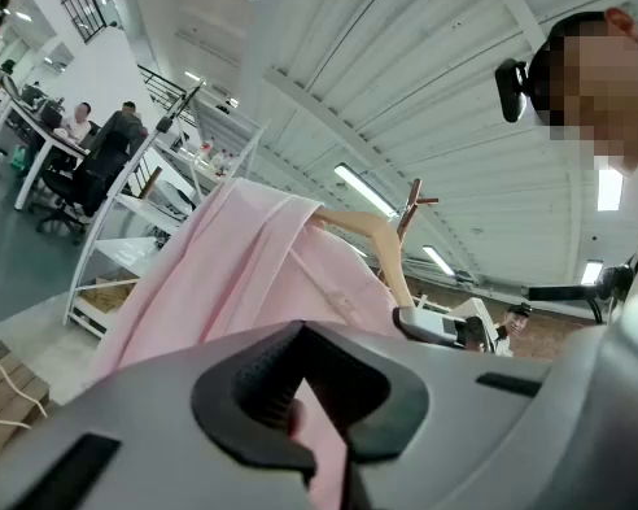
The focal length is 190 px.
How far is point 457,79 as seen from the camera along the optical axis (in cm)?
91.9

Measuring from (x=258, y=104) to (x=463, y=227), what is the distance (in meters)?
3.520

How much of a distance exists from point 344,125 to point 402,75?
877 millimetres

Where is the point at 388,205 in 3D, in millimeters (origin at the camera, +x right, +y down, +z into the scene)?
(951, -655, 2546)

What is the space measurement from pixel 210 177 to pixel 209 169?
7.0cm

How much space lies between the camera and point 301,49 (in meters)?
1.164

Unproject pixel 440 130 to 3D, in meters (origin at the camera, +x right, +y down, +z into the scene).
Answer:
(1.132, -1.096, 1.430)

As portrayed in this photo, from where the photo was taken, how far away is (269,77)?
57.59 inches

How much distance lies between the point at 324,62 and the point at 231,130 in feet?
3.431

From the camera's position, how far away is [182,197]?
1418 millimetres

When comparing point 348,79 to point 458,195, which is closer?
point 348,79

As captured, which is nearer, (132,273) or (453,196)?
(132,273)

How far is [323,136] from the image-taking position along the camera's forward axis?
2288mm

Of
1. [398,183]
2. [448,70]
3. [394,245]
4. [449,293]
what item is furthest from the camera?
[449,293]

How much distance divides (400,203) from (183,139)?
2.936 m

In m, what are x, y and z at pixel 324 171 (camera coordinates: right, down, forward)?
(0.114, -1.424, 3.175)

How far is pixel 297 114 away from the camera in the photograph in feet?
6.742

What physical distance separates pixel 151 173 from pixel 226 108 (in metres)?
4.708

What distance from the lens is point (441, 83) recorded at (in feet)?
3.323

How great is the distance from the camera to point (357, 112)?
5.525 feet

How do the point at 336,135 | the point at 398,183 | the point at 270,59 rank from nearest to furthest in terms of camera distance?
the point at 270,59
the point at 336,135
the point at 398,183

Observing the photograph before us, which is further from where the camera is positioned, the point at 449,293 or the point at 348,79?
the point at 449,293

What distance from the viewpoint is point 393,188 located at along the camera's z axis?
242.7cm
